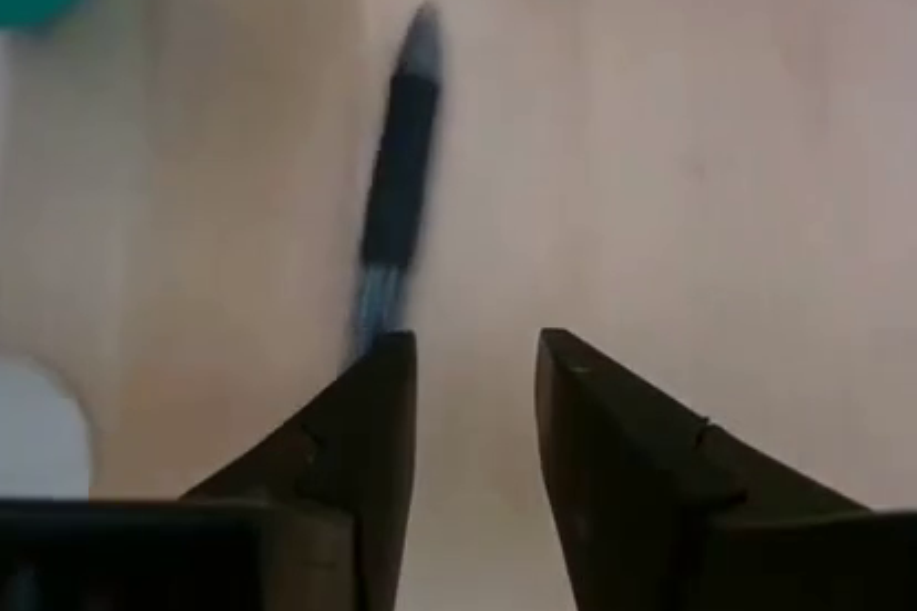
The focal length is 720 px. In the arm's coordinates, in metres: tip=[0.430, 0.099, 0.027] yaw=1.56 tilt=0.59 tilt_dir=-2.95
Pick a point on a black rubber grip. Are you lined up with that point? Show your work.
Black rubber grip: at (404, 145)
Going straight down, the gripper lands at: (489, 370)
Offset right in the image ≈ -0.015 m
Offset up in the image ≈ 0.046 m
Image right, in the arm's axes = (cos(yaw), sin(yaw)) = (cos(1.56), sin(1.56)) = (0.011, 1.000)
Image up, in the arm's axes = (-sin(yaw), cos(yaw)) = (-1.000, 0.011)
Move = offset right · image right + offset up · image up = -0.015 · (0.011, 1.000) + 0.046 · (-1.000, 0.011) = (-0.046, -0.014) m
New position = tip + move = (0.430, 0.099) + (-0.046, -0.014) = (0.384, 0.085) m
Distance to move = √((-0.046)² + (-0.014)²) = 0.048 m
Lined up (within 0.02 m)? 0.048 ≥ 0.02, so no
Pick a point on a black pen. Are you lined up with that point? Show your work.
Black pen: at (415, 87)
Going straight down, the gripper lands at: (489, 370)
Offset right in the image ≈ -0.014 m
Offset up in the image ≈ 0.059 m
Image right, in the arm's axes = (cos(yaw), sin(yaw)) = (cos(1.56), sin(1.56)) = (0.011, 1.000)
Image up, in the arm's axes = (-sin(yaw), cos(yaw)) = (-1.000, 0.011)
Move = offset right · image right + offset up · image up = -0.014 · (0.011, 1.000) + 0.059 · (-1.000, 0.011) = (-0.059, -0.013) m
New position = tip + move = (0.430, 0.099) + (-0.059, -0.013) = (0.371, 0.086) m
Distance to move = √((-0.059)² + (-0.013)²) = 0.060 m
Lined up (within 0.02 m)? 0.060 ≥ 0.02, so no
